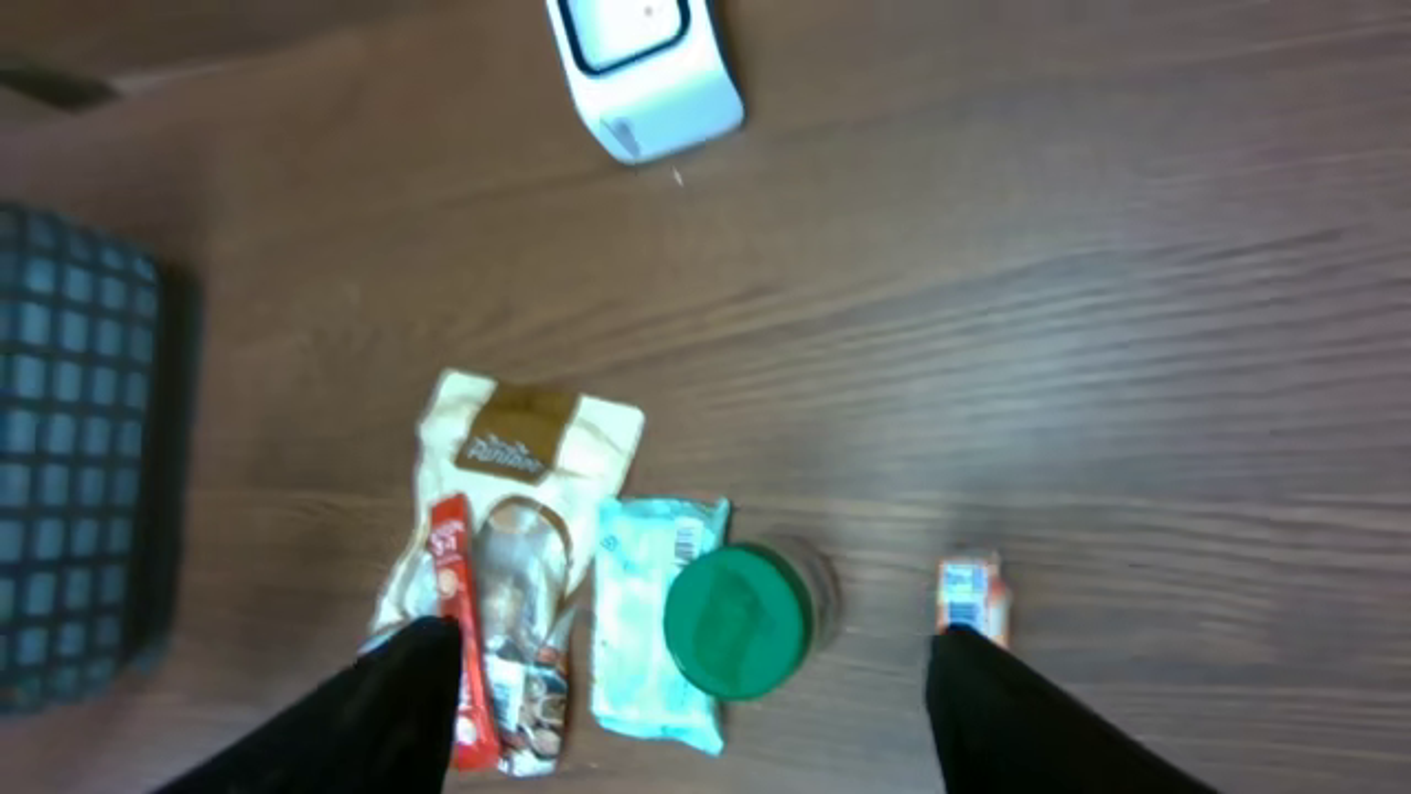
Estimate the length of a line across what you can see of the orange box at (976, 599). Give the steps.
Physical span ≈ 3.0 cm
Edges: (935, 599), (1008, 599)
Apparent span = 1008 − 935 = 73 px
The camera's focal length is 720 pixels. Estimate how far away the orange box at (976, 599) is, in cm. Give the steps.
Distance from the camera = focal length × physical span ÷ apparent span = 720 × 3.0 ÷ 73 = 29.6 cm
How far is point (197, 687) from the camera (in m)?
0.551
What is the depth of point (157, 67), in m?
0.683
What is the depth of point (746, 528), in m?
0.401
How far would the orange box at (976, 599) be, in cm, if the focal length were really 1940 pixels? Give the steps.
Distance from the camera = focal length × physical span ÷ apparent span = 1940 × 3.0 ÷ 73 = 79.7 cm
